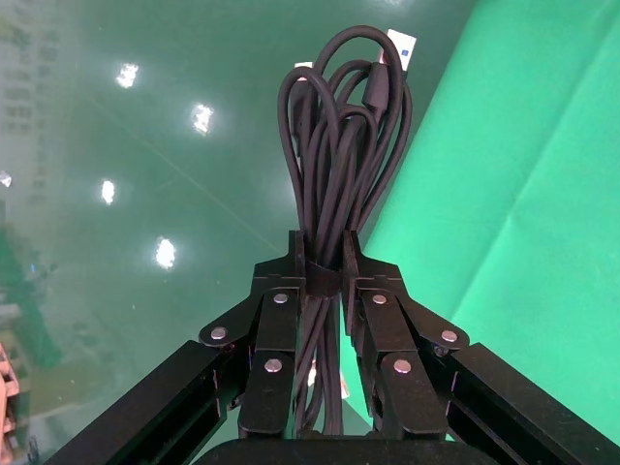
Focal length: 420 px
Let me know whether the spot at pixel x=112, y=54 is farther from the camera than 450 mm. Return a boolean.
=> True
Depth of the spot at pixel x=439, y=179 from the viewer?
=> About 420 mm.
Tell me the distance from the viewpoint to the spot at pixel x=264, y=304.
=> About 119 mm.
